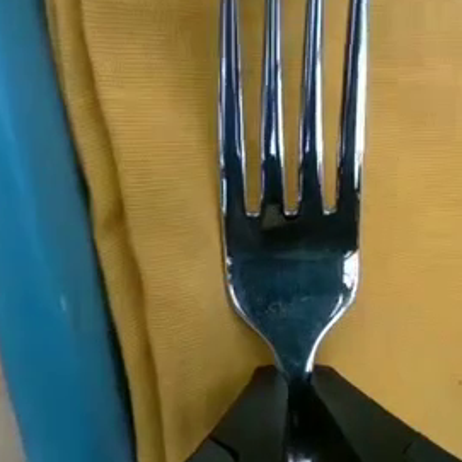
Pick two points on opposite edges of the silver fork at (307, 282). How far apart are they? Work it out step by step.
True size ≈ 2.5 cm
Edges: (228, 281), (357, 283)
Apparent size = √((357 − 228)² + (283 − 281)²) = 129 px
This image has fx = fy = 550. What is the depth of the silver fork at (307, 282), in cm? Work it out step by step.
Distance = focal length × true size ÷ apparent size = 550 × 2.5 ÷ 129 = 10.7 cm
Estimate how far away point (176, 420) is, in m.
0.107
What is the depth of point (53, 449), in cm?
10.1
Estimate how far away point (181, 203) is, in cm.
10.0
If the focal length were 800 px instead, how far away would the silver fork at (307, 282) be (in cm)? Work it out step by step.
Distance = focal length × true size ÷ apparent size = 800 × 2.5 ÷ 129 = 15.5 cm
